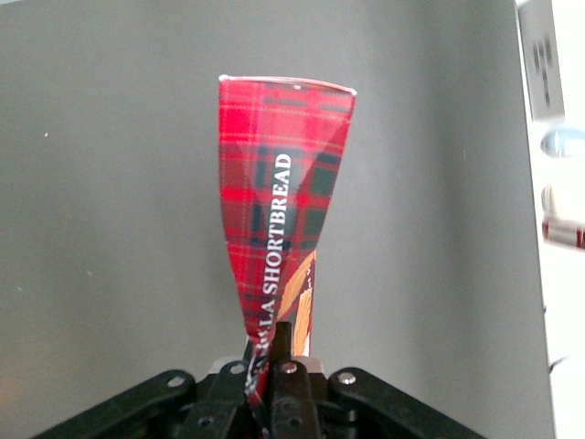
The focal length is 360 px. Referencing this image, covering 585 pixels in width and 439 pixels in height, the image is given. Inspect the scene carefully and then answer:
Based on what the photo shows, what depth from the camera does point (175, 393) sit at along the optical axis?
102 mm

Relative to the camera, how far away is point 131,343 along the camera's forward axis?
0.554 m

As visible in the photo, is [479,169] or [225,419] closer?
[225,419]

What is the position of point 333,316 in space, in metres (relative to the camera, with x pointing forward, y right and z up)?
(0.546, 0.059, -0.143)

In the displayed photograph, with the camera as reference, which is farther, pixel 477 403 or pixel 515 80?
pixel 477 403

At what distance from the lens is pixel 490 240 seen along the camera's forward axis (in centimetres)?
53.0

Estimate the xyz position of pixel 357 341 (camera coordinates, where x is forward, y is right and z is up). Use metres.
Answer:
(0.551, 0.098, -0.183)

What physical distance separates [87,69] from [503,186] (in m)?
0.624

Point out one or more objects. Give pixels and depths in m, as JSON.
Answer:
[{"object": "red cookie box", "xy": [284, 183], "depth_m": 0.108}]

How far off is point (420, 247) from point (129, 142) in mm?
457

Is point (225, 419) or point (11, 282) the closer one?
point (225, 419)

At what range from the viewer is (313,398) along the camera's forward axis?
97 millimetres

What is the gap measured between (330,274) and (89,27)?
1.615 ft

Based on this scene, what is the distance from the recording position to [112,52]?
19.58 inches

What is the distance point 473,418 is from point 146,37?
30.08 inches

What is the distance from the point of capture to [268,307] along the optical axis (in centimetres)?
11.5

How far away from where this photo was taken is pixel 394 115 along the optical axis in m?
0.507

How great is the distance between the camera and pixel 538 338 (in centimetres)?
55.1
